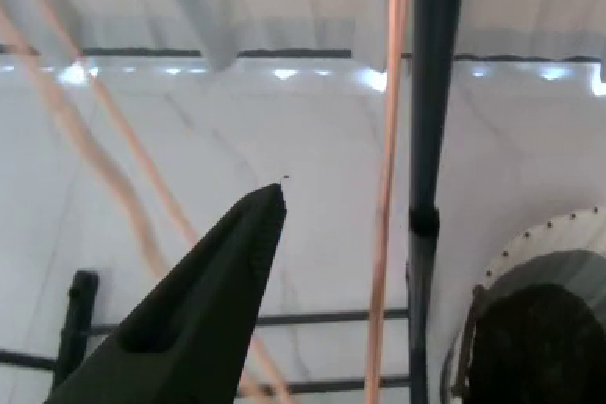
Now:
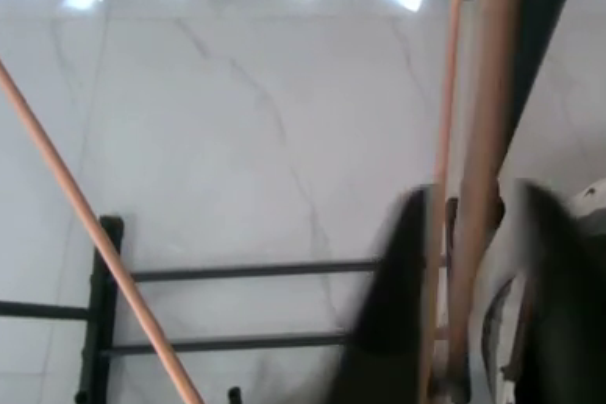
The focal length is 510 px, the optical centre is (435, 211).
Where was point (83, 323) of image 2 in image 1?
[49, 376]
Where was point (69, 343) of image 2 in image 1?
[32, 397]
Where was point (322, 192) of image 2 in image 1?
[293, 250]
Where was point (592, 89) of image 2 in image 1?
[538, 160]
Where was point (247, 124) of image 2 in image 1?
[225, 187]
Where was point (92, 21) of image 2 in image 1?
[85, 94]
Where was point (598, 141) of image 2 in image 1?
[545, 205]
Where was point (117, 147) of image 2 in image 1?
[99, 207]
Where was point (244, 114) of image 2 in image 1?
[223, 179]
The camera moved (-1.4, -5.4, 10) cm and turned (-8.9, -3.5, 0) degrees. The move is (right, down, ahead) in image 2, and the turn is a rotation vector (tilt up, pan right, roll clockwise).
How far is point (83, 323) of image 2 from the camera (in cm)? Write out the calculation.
In image 1: (49, 376)
Lens distortion: too large to triangulate
Estimated depth: about 101.7 cm
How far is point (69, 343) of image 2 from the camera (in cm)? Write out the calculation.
In image 1: (32, 397)
Lens distortion: too large to triangulate
Estimated depth: about 100.9 cm
